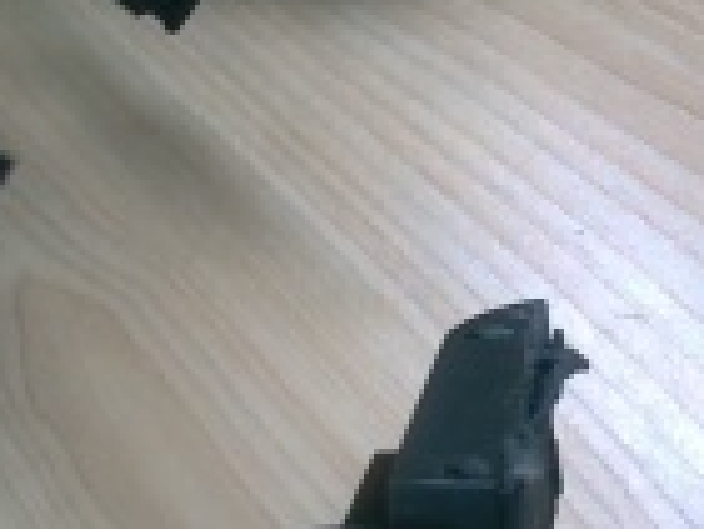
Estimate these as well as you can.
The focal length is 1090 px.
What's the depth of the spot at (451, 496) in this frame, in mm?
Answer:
73
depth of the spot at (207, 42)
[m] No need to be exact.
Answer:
0.27
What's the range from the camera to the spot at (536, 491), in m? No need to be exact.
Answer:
0.08
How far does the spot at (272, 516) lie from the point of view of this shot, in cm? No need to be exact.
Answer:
20
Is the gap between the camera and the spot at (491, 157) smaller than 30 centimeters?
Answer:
Yep
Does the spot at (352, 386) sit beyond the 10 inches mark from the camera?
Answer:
Nope
